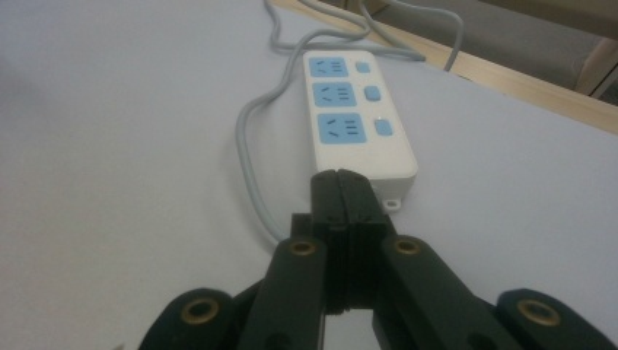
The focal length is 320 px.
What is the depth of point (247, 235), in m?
0.214
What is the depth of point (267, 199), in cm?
23.3
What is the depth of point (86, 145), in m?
0.262
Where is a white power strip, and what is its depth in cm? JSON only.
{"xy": [362, 145], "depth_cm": 23.0}
